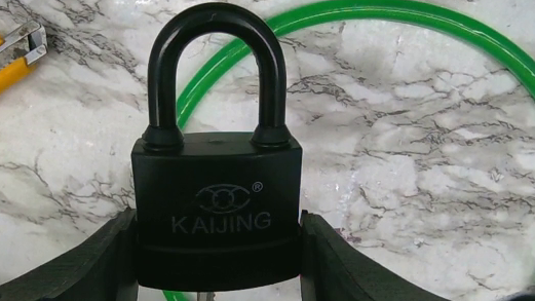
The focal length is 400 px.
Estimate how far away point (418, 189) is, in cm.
27.8
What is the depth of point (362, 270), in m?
0.090
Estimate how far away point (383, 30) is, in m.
0.243
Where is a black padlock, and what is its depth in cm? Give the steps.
Location: (218, 193)
Endpoints: (216, 3), (216, 290)
Size in the image = 290 - 3 = 287 px
Actual size ≈ 8.8 cm
Depth = focal length * actual size / size in the image = 400 * 8.8 / 287 = 12.3 cm
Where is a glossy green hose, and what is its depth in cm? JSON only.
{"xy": [420, 13], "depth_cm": 23.1}
